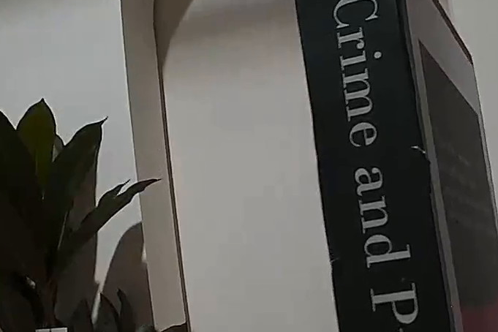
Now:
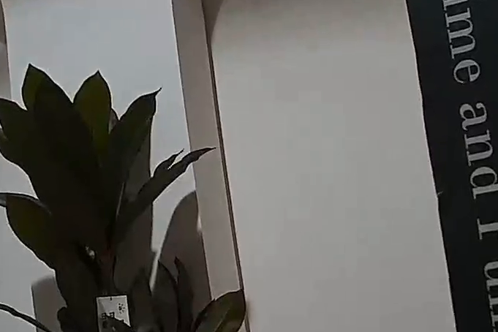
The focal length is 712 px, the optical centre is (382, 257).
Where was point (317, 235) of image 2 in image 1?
[265, 268]
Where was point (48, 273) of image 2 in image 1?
out of view
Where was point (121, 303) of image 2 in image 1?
out of view
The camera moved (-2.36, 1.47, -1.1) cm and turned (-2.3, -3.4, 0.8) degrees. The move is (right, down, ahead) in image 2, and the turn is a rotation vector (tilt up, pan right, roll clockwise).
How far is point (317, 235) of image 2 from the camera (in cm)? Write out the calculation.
In image 1: (265, 268)
Lens distortion: small
Corrected for the turn = (265, 268) rotated by (2.3, 3.4, -0.8) degrees = (308, 241)
Shift in x = 308 - 317 = -9 px, too small to triangulate
Estimated depth: about 183.9 cm
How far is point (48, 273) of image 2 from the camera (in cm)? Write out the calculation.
In image 1: out of view, so can't triangulate
Estimated depth: about 179.1 cm
